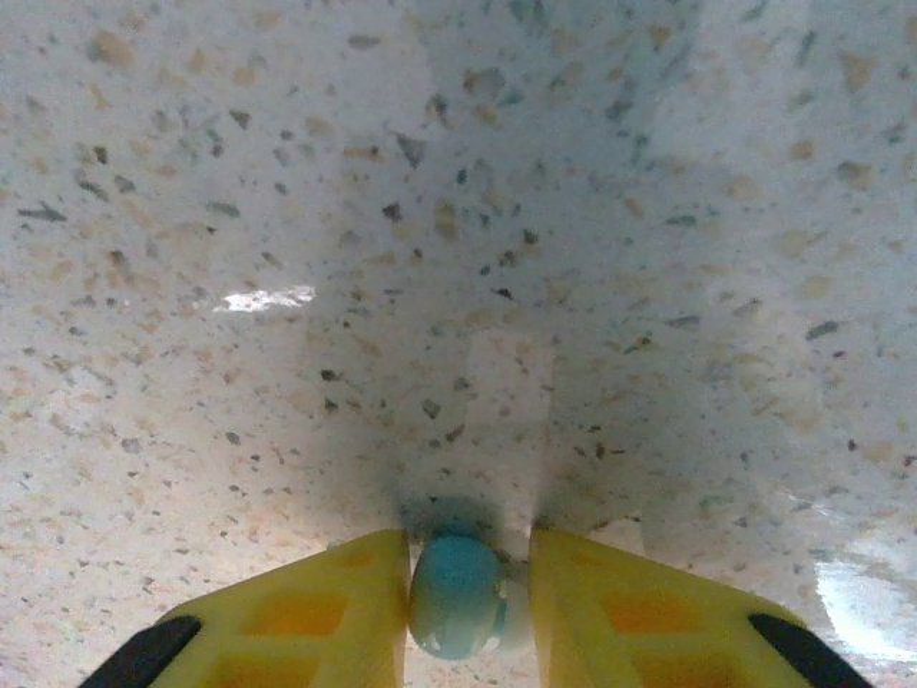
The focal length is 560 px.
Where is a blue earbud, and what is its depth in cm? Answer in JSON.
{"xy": [456, 595], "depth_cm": 8.2}
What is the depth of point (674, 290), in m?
0.062
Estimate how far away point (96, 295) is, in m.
0.071
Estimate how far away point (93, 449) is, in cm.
8.8
